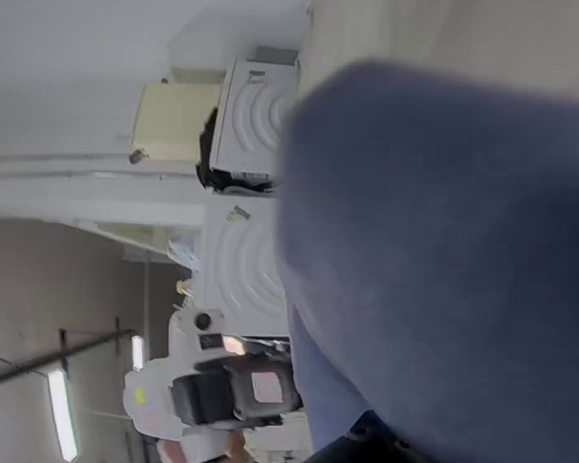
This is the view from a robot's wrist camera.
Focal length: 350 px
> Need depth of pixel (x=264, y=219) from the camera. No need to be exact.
That's 5 feet.
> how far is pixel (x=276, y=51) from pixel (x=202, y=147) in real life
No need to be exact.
It comes to 2 feet.
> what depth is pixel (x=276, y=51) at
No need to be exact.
I'd say 6 feet.
